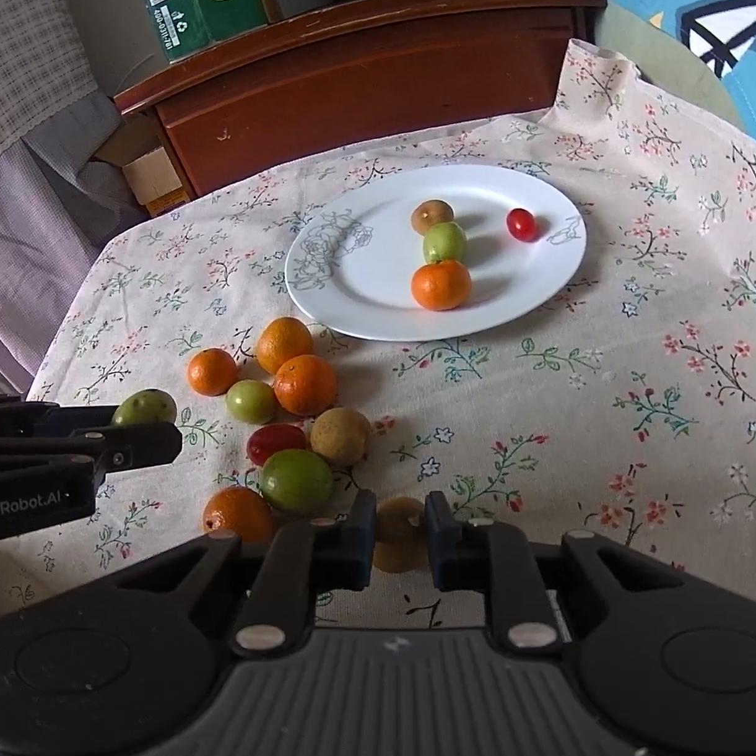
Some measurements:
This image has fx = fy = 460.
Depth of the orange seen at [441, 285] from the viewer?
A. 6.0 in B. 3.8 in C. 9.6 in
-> C
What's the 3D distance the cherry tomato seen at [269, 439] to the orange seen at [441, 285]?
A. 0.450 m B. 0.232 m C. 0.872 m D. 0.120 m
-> D
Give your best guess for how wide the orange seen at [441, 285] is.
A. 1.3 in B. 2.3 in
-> A
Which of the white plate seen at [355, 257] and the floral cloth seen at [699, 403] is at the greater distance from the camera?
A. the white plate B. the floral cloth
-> A
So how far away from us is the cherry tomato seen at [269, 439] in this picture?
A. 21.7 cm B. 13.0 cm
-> A
